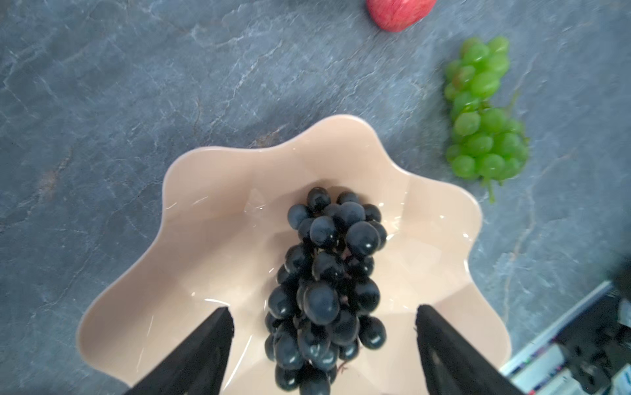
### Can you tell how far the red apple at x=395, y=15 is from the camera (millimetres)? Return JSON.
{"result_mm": 179}

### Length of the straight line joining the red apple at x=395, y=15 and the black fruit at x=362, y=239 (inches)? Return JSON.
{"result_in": 6.8}

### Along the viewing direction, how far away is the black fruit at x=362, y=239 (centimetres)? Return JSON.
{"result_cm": 12.0}

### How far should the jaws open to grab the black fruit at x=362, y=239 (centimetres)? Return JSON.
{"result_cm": 1.8}

